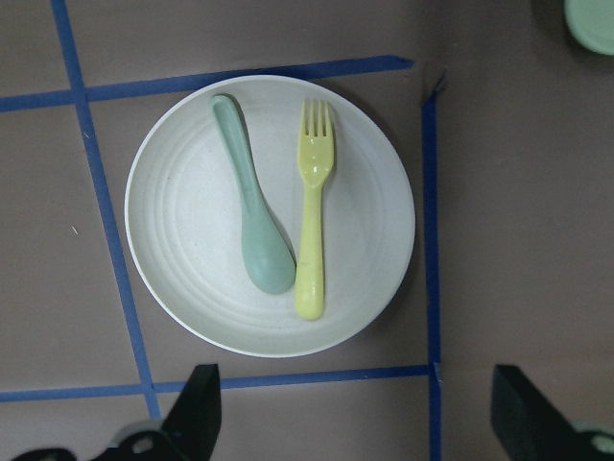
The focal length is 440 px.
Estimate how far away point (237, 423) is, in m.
0.385
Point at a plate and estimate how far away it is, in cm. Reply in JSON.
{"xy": [182, 206], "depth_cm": 32.6}
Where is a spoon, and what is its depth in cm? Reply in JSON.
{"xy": [267, 256], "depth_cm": 32.6}
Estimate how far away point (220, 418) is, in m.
0.150
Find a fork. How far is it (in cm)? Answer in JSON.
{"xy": [317, 136], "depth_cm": 30.3}
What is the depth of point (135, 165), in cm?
29.5
